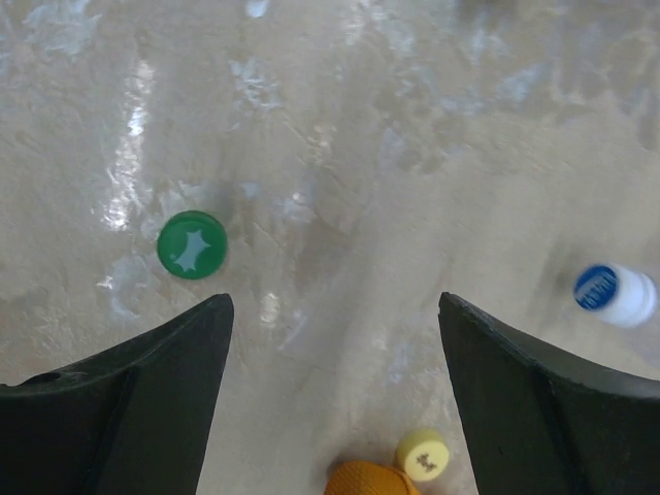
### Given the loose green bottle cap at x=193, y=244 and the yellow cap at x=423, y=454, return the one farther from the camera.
the yellow cap

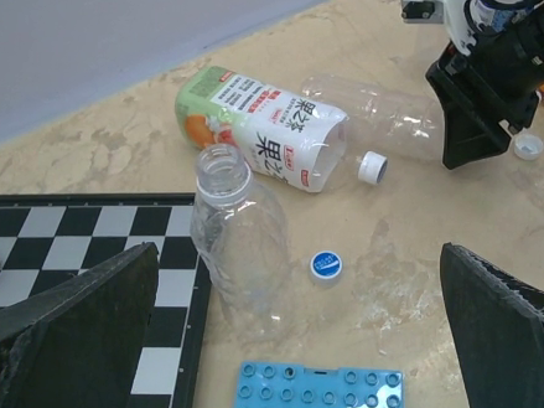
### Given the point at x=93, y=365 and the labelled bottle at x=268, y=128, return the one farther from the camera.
the labelled bottle at x=268, y=128

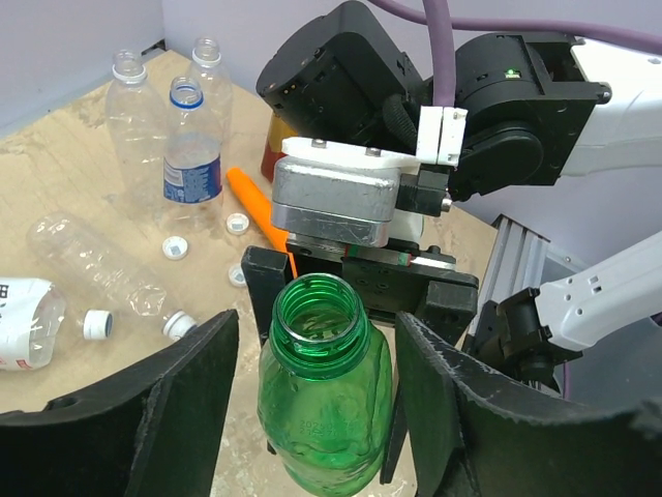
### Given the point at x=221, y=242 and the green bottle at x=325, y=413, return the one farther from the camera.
the point at x=221, y=242

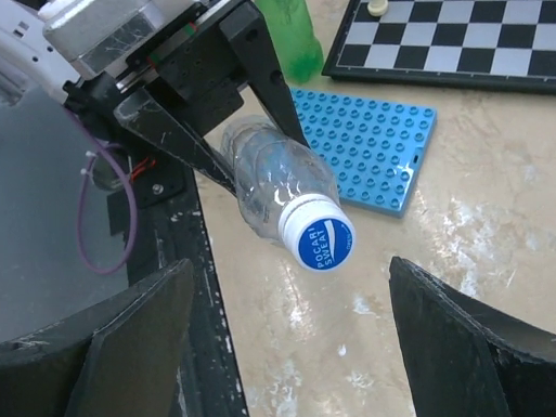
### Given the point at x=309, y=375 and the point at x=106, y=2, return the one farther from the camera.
the point at x=309, y=375

